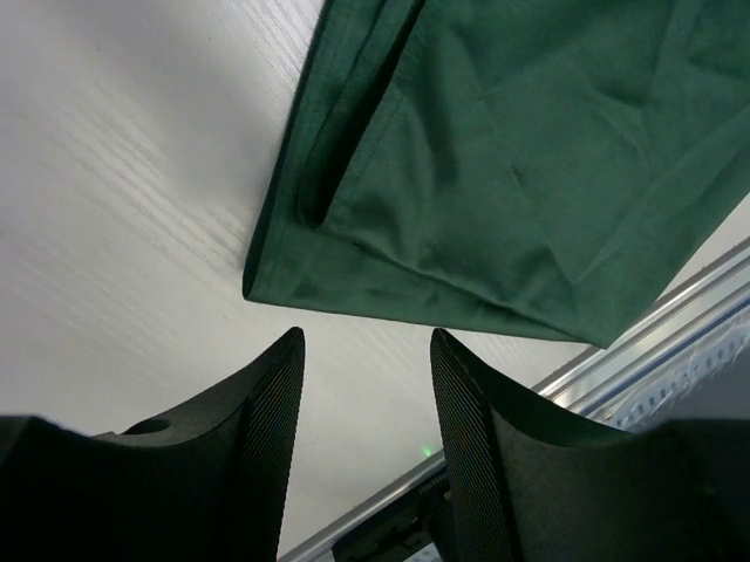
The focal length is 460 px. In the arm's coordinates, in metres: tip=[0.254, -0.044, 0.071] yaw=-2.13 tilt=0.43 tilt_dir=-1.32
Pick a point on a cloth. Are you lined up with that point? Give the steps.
Cloth: pixel (500, 166)
Where the gripper would land: (323, 253)
Gap right in the image ≈ 0.082 m
Gap up in the image ≈ 0.030 m
Image right, in the arm's axes = (cos(yaw), sin(yaw)) = (cos(-2.13), sin(-2.13)) = (-0.531, -0.848)
Image up, in the arm's axes = (-sin(yaw), cos(yaw)) = (0.848, -0.531)
Move = gap right × image right + gap up × image up = 0.082 × (-0.531, -0.848) + 0.030 × (0.848, -0.531) = (-0.018, -0.085) m
Goal = tip + move = (0.254, -0.044) + (-0.018, -0.085) = (0.236, -0.129) m
Length of the move = √((-0.018)² + (-0.085)²) = 0.087 m
Lined up (within 0.02 m)? 0.087 ≥ 0.02, so no
